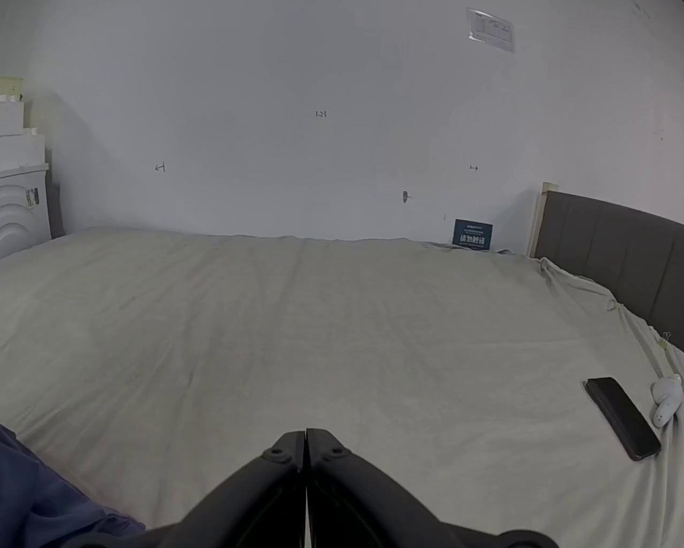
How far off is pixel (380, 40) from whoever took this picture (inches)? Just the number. 37.4
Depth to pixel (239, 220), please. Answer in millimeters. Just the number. 1143
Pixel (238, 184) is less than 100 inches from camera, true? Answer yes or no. Yes.
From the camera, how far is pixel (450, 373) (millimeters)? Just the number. 379
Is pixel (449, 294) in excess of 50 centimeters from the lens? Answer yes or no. Yes.
